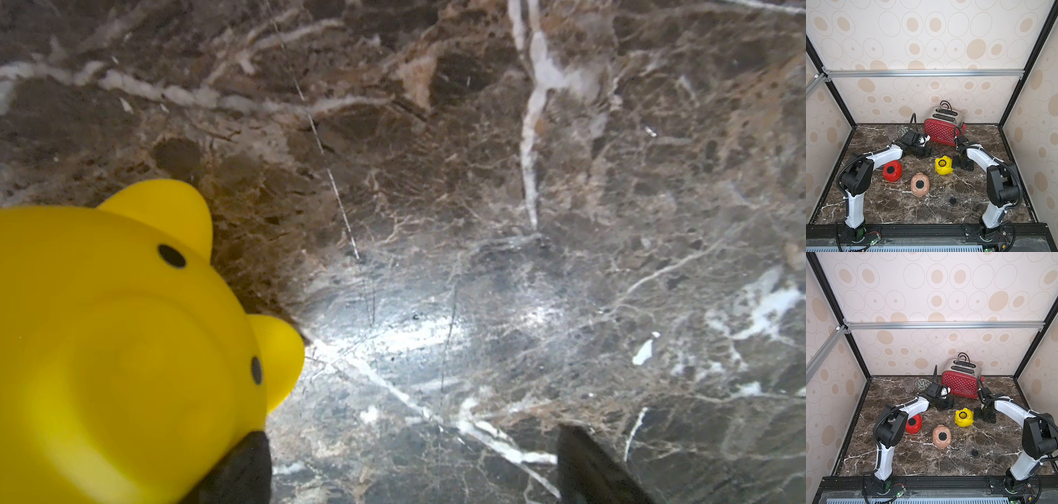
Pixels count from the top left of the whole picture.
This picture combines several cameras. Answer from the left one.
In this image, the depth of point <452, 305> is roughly 144mm.
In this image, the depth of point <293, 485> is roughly 179mm.
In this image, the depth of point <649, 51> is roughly 111mm.
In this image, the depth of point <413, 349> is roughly 151mm.
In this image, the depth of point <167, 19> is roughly 115mm.
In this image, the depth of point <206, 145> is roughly 128mm.
